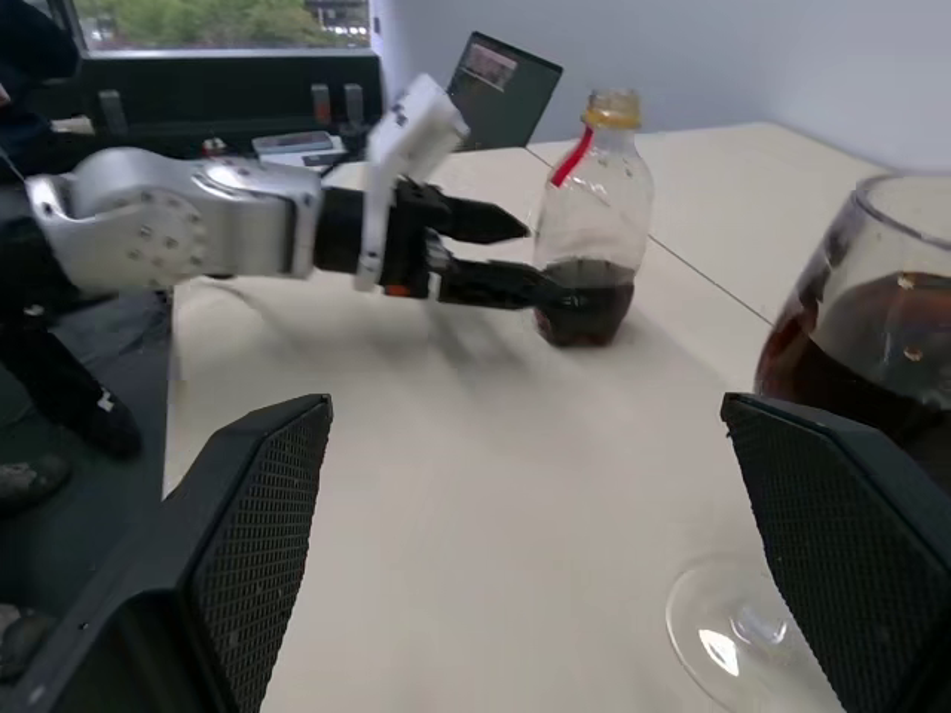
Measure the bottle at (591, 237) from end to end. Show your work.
Real size: about 15.6 cm
Edge pixels: (573, 345), (616, 91)
Apparent size = sqrt((616 - 573)^2 + (345 - 91)^2) = 258 px
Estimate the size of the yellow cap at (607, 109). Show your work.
Real size: about 2.9 cm
Edge pixels: (587, 109), (639, 109)
Apparent size = 639 - 587 = 52 px
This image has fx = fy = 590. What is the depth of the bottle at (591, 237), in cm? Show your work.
Depth = focal length * real size / apparent size = 590 * 15.6 / 258 = 35.7 cm
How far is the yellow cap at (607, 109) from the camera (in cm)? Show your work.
Depth = focal length * real size / apparent size = 590 * 2.9 / 52 = 32.9 cm
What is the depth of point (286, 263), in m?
0.327
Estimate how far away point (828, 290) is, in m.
0.153
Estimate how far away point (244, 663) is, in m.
0.066
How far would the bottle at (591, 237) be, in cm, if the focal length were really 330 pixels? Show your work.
Depth = focal length * real size / apparent size = 330 * 15.6 / 258 = 20.0 cm
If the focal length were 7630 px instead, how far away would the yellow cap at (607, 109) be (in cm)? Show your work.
Depth = focal length * real size / apparent size = 7630 * 2.9 / 52 = 425.5 cm
